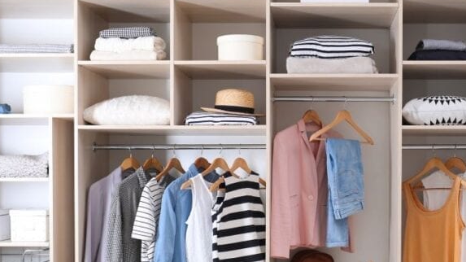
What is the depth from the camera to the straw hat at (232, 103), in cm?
340.4
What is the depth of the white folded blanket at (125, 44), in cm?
335.7
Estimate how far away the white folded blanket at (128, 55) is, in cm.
334.8
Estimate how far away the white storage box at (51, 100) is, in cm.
341.4
